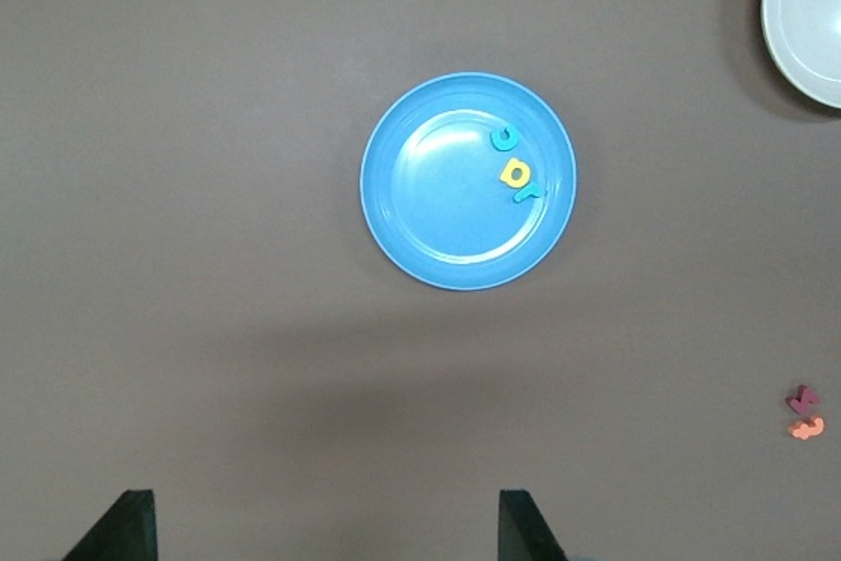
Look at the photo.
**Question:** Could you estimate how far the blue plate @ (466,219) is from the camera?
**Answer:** 55.5 centimeters

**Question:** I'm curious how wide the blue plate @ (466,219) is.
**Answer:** 19.7 centimeters

